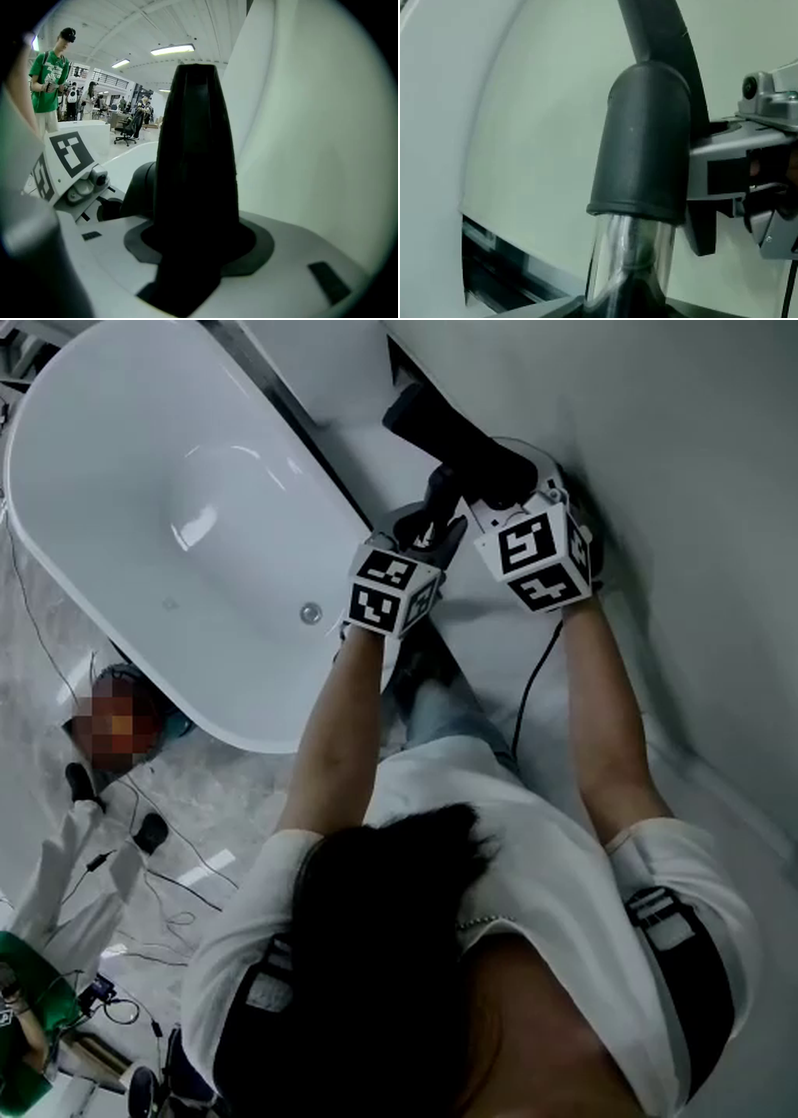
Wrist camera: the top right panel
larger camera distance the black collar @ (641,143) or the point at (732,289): The point at (732,289).
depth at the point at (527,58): 0.302 m.
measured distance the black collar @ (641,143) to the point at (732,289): 0.194 m.
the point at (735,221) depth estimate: 0.138 m.
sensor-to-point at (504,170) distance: 0.281 m.
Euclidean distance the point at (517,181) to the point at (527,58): 0.216 m.
